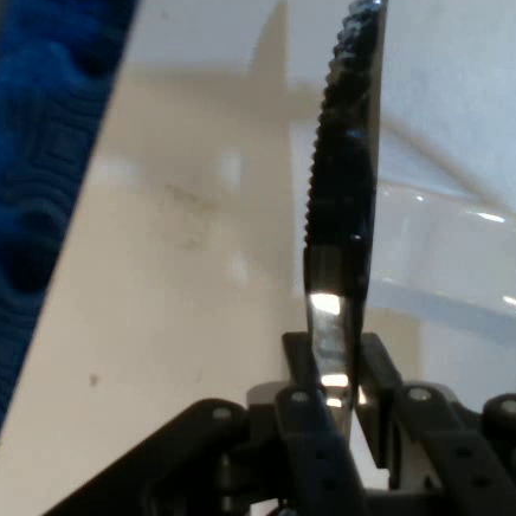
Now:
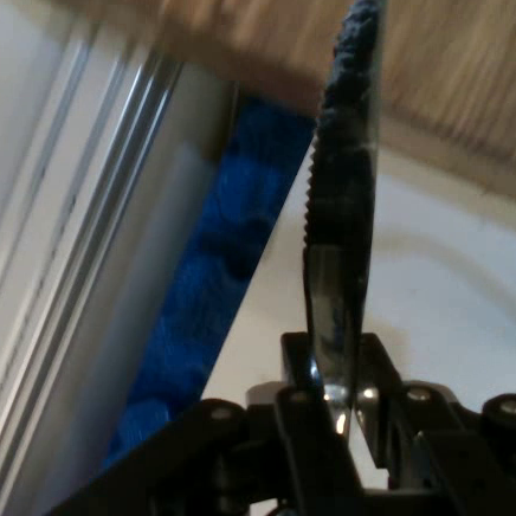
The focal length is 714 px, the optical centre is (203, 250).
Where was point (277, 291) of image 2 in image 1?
[185, 54]
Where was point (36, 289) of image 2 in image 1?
out of view
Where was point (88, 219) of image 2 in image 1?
out of view
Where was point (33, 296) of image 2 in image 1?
out of view
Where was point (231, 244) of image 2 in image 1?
[75, 28]
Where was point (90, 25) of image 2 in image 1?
out of view
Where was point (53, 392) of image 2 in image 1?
out of view
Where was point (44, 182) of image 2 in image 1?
out of view
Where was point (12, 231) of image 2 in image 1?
out of view
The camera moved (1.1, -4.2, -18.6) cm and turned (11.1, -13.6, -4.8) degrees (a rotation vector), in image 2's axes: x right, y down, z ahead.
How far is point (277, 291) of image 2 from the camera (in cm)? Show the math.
In image 1: (185, 54)
Lens distortion: small
With the camera's turn undone = (185, 54) rotated by (-11.1, 13.6, 4.8) degrees = (366, 201)
Shift in y = 201 - 291 = -90 px
Pixels from centre = 201 - 250 = -49 px
Depth = (focal length * move down - pixels from centre * move ahead) / shift = (714 * (-4.2) - (-49) * (-18.6)) / (-90) = (-2998.8 - 911.4) / (-90) = -3910.2 / (-90) = 43.4 cm
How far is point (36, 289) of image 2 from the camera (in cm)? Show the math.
In image 1: out of view, so can't triangulate
Depth ~ 48.5 cm
